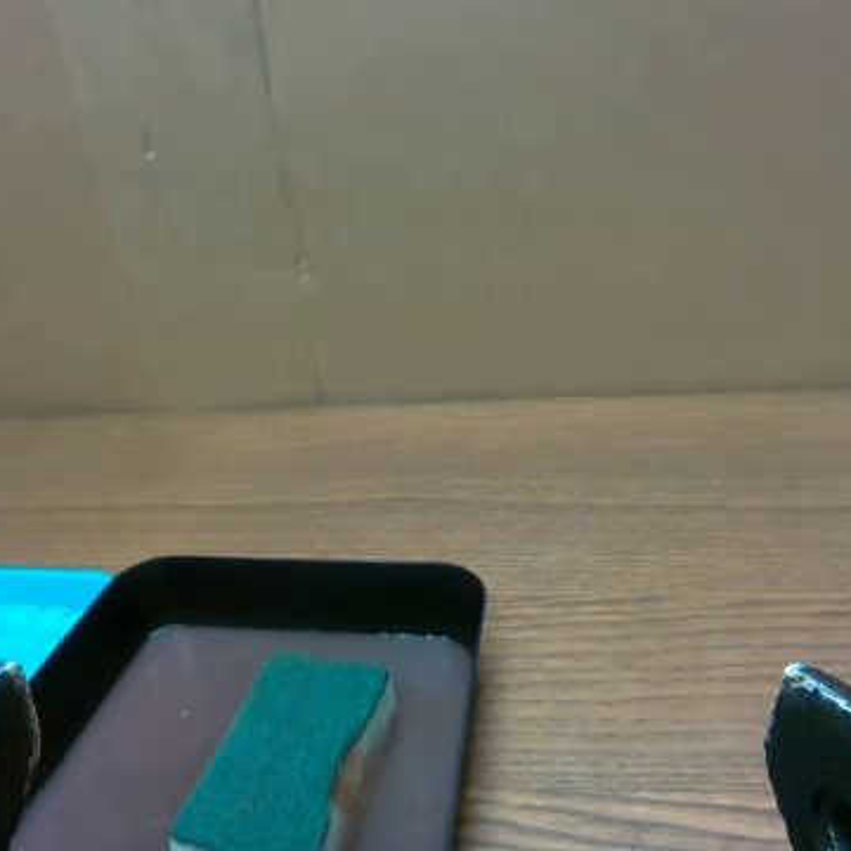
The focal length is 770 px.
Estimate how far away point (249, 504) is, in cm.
52.0
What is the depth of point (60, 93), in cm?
56.7
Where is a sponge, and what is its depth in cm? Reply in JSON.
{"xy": [280, 755], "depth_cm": 28.4}
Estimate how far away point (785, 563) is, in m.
0.401
